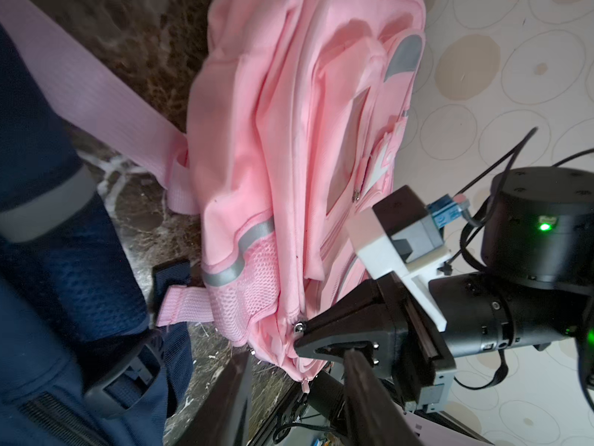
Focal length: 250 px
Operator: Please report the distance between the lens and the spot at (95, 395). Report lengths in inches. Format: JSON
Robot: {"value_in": 4.5}
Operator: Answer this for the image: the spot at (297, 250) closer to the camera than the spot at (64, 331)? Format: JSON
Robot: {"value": false}
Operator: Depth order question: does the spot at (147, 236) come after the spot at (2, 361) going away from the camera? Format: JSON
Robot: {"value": true}
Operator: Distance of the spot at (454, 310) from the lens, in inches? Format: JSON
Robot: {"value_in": 7.1}
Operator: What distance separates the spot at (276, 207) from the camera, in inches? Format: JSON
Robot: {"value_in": 5.6}
